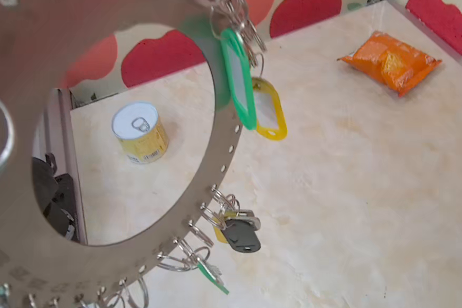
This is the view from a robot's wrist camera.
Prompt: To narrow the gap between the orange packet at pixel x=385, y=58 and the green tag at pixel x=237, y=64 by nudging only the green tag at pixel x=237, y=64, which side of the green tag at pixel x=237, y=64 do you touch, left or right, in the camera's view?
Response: Left.

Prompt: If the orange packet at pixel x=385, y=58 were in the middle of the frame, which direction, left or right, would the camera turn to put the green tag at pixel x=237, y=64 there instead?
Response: Left.

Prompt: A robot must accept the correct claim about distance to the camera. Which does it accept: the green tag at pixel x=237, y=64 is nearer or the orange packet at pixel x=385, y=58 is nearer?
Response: The green tag is nearer.

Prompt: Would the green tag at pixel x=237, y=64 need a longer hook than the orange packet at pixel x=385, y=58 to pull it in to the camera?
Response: No.

